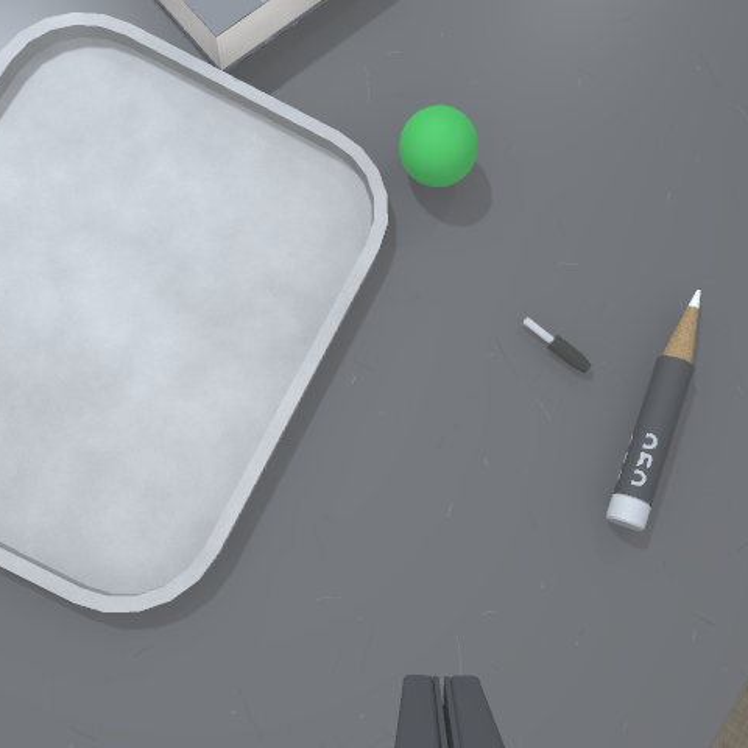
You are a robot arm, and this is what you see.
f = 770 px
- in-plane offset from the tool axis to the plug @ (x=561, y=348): Right by 8cm, then up by 0cm
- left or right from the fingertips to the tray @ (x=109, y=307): Left
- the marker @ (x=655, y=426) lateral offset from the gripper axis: Right by 13cm
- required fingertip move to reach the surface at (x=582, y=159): Right by 10cm, then up by 10cm, then forward by 34cm
